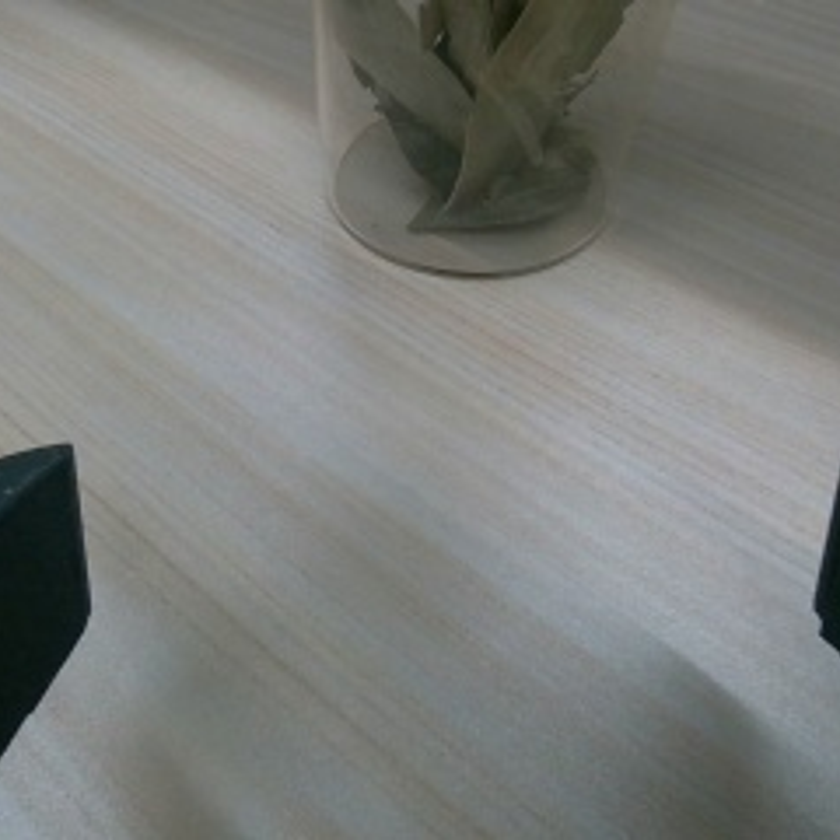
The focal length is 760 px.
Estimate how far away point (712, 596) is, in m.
0.12
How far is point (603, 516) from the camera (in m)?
0.12
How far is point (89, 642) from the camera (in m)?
0.11
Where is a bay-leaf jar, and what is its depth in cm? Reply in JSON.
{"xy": [481, 92], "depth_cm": 13.2}
